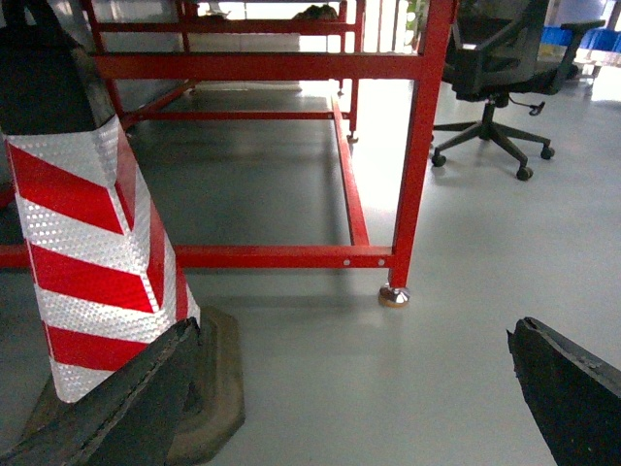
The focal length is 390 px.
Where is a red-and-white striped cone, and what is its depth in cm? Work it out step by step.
Pixel: (111, 285)
Edge pixels: (32, 270), (169, 241)
Size in the image = sqrt((169 - 32)^2 + (270 - 241)^2) = 140 px
True size ≈ 20.1 cm
Distance from the camera = focal length * true size / size in the image = 390 * 20.1 / 140 = 56.0 cm
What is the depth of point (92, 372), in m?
0.595
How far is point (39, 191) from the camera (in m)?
0.480
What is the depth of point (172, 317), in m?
0.629
